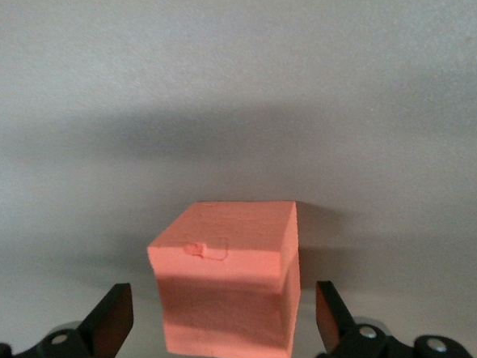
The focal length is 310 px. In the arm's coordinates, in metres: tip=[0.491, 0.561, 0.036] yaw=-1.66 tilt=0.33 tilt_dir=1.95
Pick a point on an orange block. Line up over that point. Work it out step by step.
Orange block: pixel (227, 286)
Where the gripper would land: (224, 287)
Offset right in the picture ≈ 0.013 m
Offset up in the picture ≈ 0.022 m
Picture right, in the arm's axes = (cos(yaw), sin(yaw)) = (cos(-1.66), sin(-1.66)) = (-0.089, -0.996)
Picture up, in the arm's axes = (-sin(yaw), cos(yaw)) = (0.996, -0.089)
Move = offset right × picture right + offset up × picture up = 0.013 × (-0.089, -0.996) + 0.022 × (0.996, -0.089) = (0.021, -0.015) m
Target = tip + move = (0.491, 0.561) + (0.021, -0.015) = (0.512, 0.546) m
Distance to move = √(0.021² + (-0.015)²) = 0.026 m
Lined up before moving (within 0.02 m)? 0.026 ≥ 0.02, so no
